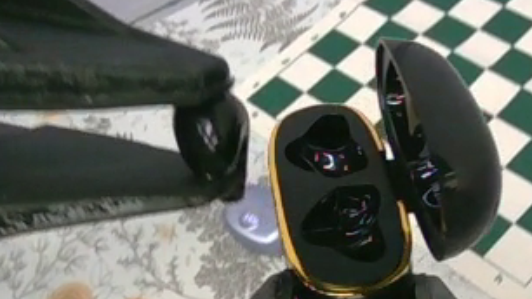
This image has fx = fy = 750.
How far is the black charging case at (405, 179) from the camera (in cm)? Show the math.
True span ≈ 4.3 cm
Opposite edges: (291, 269), (484, 118)
Span in the image = √((484 − 291)² + (269 − 118)²) = 245 px
Depth = focal length × true span ÷ span in the image = 750 × 4.3 ÷ 245 = 13.2 cm
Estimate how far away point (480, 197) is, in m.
0.125
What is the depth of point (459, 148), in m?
0.127
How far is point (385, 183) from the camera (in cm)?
14.1
